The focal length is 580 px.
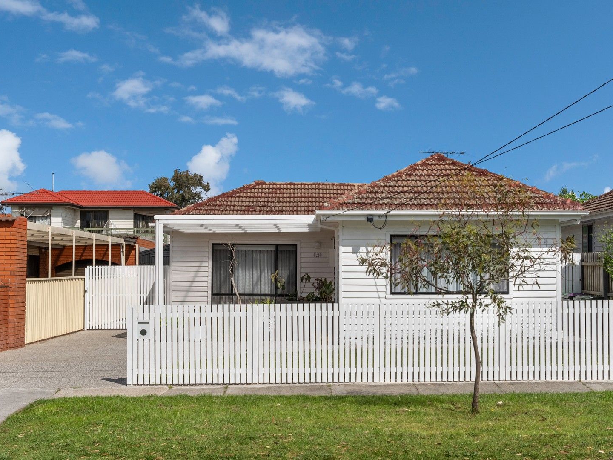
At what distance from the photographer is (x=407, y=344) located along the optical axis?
10.3 metres

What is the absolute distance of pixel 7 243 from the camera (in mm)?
12872

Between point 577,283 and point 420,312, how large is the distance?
1291 centimetres

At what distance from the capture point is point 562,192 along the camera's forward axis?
55.8 m

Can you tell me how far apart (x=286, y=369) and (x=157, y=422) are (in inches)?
105

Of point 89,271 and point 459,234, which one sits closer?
point 459,234

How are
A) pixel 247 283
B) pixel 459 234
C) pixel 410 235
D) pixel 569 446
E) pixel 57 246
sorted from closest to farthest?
pixel 569 446, pixel 459 234, pixel 410 235, pixel 247 283, pixel 57 246

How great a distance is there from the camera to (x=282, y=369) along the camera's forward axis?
909 cm

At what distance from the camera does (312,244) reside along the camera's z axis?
16188 mm

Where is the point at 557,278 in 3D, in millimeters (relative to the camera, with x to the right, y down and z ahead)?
(5495, 1059, 12799)

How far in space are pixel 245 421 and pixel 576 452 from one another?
140 inches

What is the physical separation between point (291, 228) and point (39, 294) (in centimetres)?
636

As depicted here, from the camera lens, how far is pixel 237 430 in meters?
6.50

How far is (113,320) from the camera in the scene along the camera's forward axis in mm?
17404

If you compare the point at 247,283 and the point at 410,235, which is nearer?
the point at 410,235

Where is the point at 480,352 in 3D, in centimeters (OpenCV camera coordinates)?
(297, 209, 999)

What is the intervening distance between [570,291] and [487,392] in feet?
43.5

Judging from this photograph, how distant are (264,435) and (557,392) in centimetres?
454

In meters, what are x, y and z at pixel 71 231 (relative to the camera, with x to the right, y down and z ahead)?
(-6.70, 0.03, 16.67)

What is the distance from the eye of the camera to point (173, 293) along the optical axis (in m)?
16.4

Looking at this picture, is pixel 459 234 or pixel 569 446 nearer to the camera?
pixel 569 446

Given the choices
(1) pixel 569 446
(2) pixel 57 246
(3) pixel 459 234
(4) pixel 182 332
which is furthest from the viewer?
(2) pixel 57 246

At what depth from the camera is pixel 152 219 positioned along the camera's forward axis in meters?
47.2
